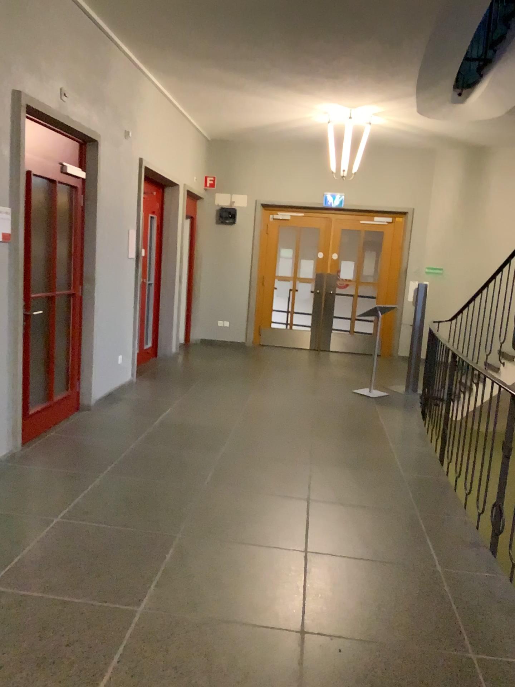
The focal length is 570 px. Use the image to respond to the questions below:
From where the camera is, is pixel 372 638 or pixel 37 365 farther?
pixel 37 365

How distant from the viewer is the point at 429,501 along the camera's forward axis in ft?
12.3

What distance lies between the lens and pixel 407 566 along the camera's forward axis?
9.57 feet

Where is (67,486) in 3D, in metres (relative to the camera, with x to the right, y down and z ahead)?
(-1.18, 0.93, 3.57)

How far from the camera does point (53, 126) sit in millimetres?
4316

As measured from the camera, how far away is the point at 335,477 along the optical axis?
4035mm

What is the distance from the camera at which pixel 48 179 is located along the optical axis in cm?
429

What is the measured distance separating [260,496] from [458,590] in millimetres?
1309

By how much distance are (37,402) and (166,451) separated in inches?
41.5

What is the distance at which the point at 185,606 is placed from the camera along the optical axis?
8.07 ft

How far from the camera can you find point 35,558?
2725 millimetres

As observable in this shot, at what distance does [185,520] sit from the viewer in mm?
3227

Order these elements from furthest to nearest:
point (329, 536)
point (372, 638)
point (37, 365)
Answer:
1. point (37, 365)
2. point (329, 536)
3. point (372, 638)

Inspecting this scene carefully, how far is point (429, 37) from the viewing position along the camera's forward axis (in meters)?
4.52

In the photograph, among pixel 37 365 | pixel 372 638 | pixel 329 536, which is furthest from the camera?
pixel 37 365

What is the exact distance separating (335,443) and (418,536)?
62.2 inches

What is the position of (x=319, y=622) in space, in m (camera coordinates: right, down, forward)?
(0.26, 1.21, 2.42)

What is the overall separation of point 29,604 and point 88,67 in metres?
4.14

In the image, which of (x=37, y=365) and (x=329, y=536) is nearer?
(x=329, y=536)

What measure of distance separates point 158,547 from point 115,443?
1.62 m

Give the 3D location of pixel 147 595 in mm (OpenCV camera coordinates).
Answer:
(-474, 1130, 2502)

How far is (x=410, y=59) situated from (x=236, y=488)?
383cm
